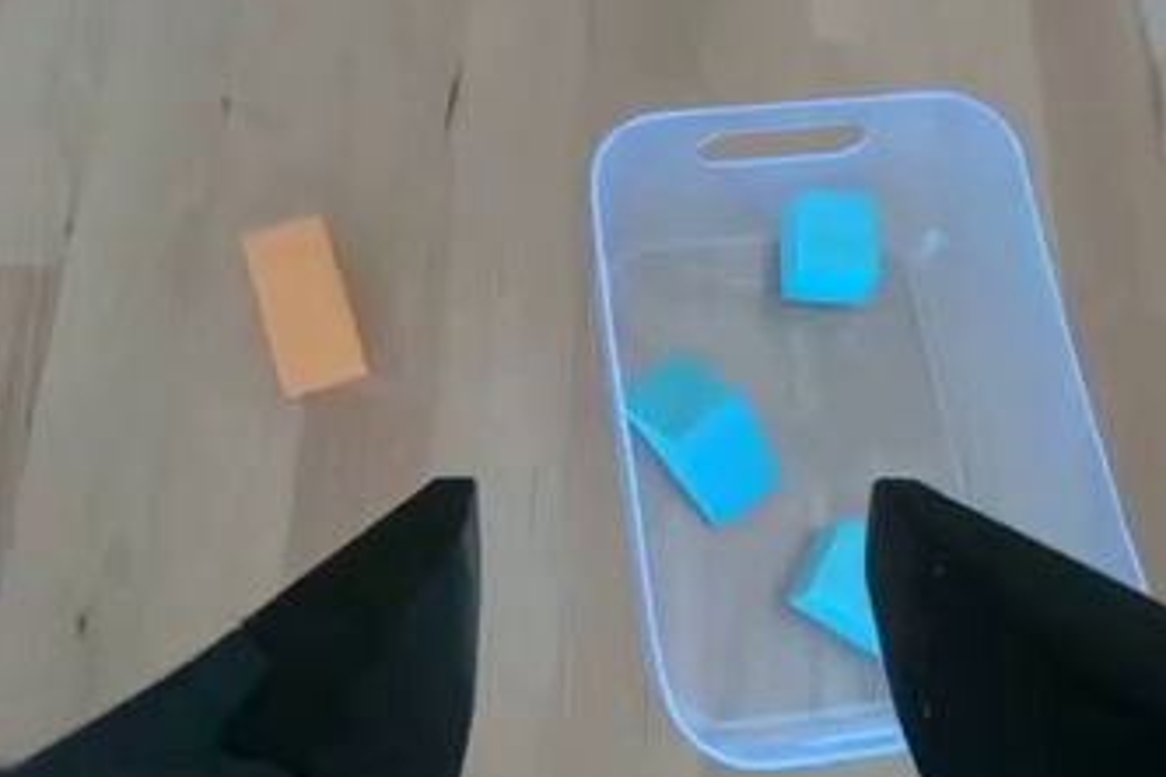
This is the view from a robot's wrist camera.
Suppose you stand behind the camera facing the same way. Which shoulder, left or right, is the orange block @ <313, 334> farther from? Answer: right
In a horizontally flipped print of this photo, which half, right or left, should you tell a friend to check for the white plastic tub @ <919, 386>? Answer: left
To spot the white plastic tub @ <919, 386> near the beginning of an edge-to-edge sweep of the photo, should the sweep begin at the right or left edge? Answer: right
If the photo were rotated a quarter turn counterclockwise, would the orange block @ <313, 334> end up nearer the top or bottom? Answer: bottom
